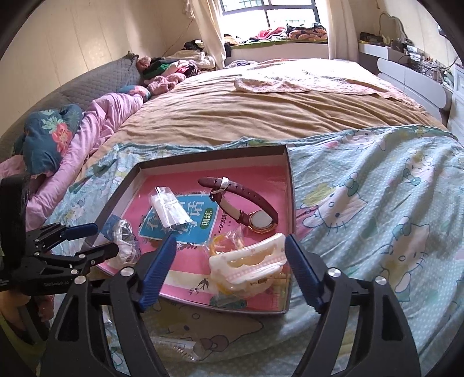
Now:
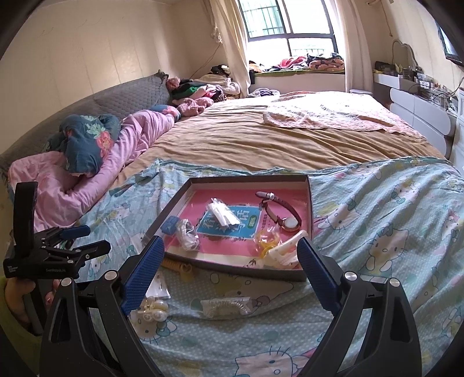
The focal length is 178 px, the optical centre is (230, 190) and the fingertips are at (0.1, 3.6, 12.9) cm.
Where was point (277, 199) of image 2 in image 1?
[234, 186]
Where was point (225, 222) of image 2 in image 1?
[167, 221]
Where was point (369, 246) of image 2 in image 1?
[382, 258]
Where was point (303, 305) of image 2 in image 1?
[277, 352]
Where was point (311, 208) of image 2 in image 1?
[293, 195]
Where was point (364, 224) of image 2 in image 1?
[373, 218]
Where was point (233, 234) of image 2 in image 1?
[181, 238]
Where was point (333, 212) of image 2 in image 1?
[326, 200]
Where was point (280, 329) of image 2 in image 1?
out of view
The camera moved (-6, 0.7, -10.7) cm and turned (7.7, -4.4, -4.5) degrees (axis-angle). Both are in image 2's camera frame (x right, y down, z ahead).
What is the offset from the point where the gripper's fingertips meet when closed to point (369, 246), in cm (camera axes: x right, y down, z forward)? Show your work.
Match in image 1: (382, 258)
Lens distortion: too large to triangulate
Depth ≈ 20.4 cm
Right of the camera ≈ 21.5 cm
Down from the camera ≈ 8.7 cm
Offset = (right, down, depth) − fingertips = (21.5, 8.7, 20.4) − (0.1, 3.6, 12.9) = (21.4, 5.1, 7.5) cm
Would the fingertips close on that exact spot? no
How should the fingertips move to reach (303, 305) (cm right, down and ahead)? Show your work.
Match in image 1: (277, 352)
Lens distortion: too large to triangulate
Depth ≈ 18.8 cm
Right of the camera ≈ 9.8 cm
Down from the camera ≈ 15.4 cm
Offset = (right, down, depth) − fingertips = (9.8, 15.4, 18.8) − (0.1, 3.6, 12.9) = (9.7, 11.8, 5.9) cm
Would the fingertips close on that exact spot? no
